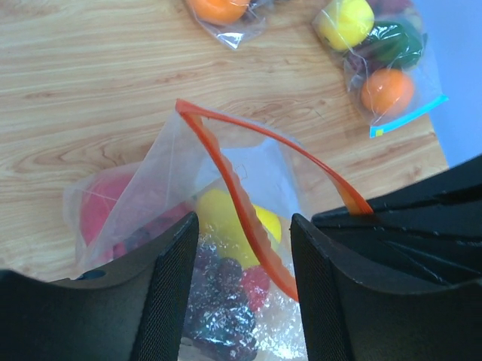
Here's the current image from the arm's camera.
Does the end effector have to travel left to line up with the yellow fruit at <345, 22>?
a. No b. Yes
a
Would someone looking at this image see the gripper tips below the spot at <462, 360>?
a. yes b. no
b
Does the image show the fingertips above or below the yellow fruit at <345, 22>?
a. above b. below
b
